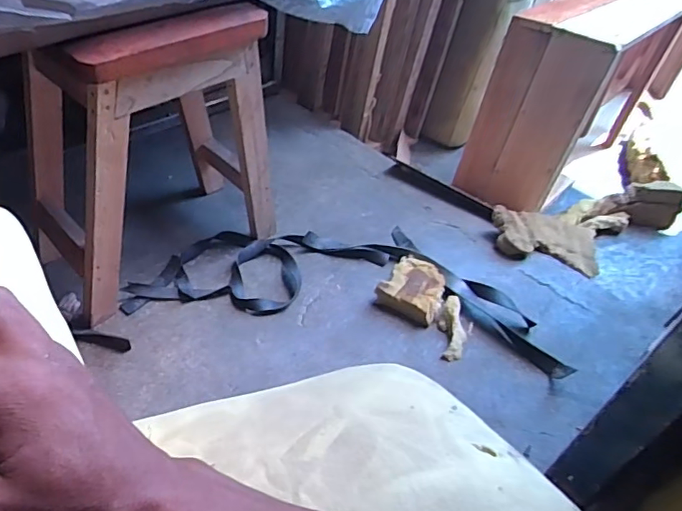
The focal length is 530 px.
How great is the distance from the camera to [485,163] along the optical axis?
1506 millimetres

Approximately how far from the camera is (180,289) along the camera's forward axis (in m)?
1.01

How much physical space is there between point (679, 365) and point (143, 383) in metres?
0.73

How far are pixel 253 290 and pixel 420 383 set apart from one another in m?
0.53

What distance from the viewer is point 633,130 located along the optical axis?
1.92 m

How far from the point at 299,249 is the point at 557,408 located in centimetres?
56.7

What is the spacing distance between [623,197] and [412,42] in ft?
2.34

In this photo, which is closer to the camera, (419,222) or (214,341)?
(214,341)

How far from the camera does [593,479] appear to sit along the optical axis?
639 mm

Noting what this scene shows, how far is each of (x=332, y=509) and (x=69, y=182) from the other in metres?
0.83

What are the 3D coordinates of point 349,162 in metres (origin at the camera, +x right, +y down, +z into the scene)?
(0.013, -0.245, 1.456)

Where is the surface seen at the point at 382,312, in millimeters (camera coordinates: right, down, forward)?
(74, 113, 1052)

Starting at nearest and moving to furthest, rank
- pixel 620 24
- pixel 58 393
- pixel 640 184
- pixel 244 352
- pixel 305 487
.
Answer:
pixel 58 393 < pixel 305 487 < pixel 244 352 < pixel 620 24 < pixel 640 184

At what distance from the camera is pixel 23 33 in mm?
629

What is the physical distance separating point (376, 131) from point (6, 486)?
1.57 m

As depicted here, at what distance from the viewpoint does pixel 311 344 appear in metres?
0.97

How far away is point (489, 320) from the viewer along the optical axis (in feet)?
3.55

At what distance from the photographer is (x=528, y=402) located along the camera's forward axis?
940mm

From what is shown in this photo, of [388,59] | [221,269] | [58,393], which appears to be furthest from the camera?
[388,59]

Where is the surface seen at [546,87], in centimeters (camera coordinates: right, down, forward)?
(46.7, -38.8, 136.3)

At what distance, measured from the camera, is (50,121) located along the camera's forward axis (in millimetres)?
884

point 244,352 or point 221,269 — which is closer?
point 244,352

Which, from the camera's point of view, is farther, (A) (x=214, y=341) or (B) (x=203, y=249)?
(B) (x=203, y=249)
